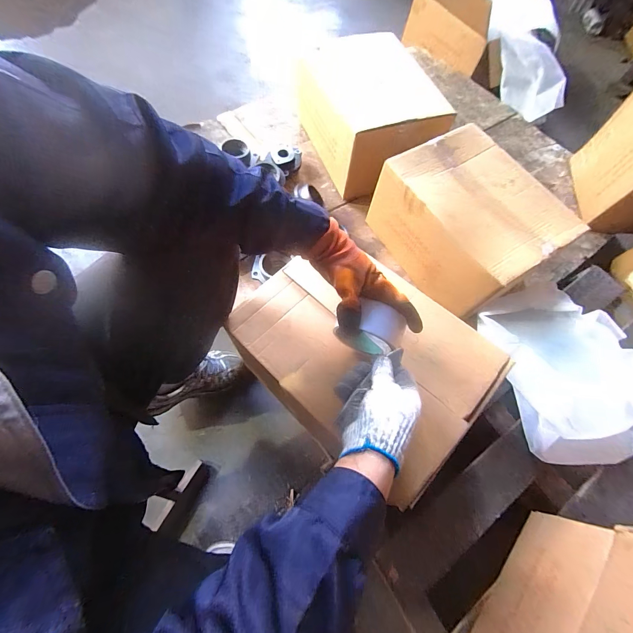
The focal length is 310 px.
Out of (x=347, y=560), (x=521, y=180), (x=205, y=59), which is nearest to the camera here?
(x=347, y=560)

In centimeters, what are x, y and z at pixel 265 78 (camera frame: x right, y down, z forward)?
(-21.0, -97.6, 128.1)

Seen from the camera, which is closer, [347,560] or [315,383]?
[347,560]

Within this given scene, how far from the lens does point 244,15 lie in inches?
54.19

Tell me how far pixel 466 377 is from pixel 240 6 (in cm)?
184.3

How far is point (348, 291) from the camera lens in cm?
38.1

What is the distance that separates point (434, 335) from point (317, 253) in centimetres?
23.2

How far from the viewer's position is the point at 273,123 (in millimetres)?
1022

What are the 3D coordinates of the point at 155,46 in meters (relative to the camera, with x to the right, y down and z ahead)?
(-0.700, -1.175, 1.361)

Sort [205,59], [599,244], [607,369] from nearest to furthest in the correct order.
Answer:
[607,369]
[599,244]
[205,59]

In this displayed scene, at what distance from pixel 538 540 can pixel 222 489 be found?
0.608 m

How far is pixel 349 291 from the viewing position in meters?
0.380

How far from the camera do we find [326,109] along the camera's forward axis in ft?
2.593

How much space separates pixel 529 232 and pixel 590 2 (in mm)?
2007

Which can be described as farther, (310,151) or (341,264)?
(310,151)

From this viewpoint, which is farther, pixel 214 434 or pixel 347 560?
pixel 214 434

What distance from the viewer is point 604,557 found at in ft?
1.428

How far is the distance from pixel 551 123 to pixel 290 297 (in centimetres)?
165.5

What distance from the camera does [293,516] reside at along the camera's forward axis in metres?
0.251

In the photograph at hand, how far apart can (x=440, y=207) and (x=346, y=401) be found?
50.4 centimetres

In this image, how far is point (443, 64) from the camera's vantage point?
120.4cm

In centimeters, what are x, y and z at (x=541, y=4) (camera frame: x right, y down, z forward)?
(77.1, -107.1, 107.2)

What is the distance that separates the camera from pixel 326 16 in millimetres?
1534
